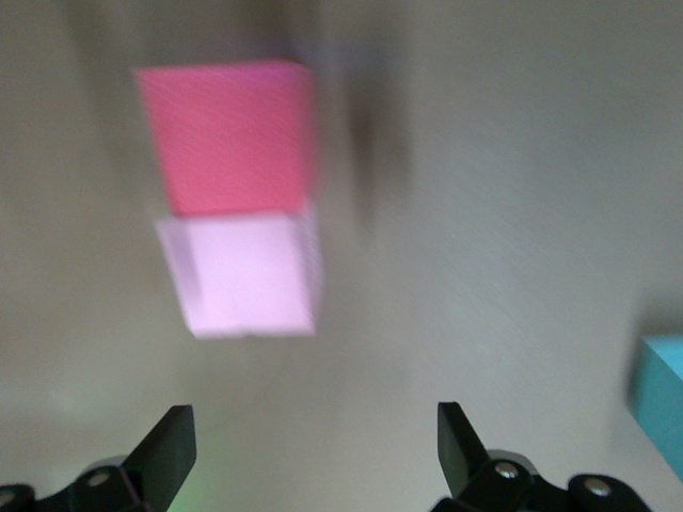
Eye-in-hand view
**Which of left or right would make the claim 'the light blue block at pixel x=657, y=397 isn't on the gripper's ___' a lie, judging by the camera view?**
Right.

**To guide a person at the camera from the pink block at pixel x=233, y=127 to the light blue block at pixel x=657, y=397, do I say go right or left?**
Right.

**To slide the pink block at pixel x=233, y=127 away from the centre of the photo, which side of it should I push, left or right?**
Right.

